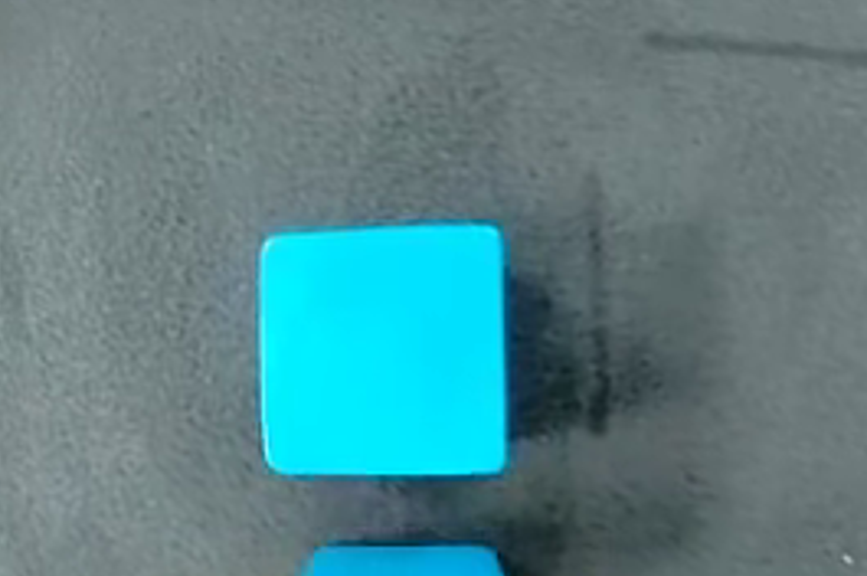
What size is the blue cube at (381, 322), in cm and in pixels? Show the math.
True span: about 2.9 cm
Opposite edges: (379, 229), (386, 474)
Apparent span = sqrt((386 - 379)^2 + (474 - 229)^2) = 245 px
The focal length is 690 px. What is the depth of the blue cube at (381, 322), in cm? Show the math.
Depth = focal length * true span / apparent span = 690 * 2.9 / 245 = 8.2 cm
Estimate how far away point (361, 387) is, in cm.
8.2
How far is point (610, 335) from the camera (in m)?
0.109
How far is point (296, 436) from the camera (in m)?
0.083
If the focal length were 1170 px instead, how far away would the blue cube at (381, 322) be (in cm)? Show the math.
Depth = focal length * true span / apparent span = 1170 * 2.9 / 245 = 13.8 cm
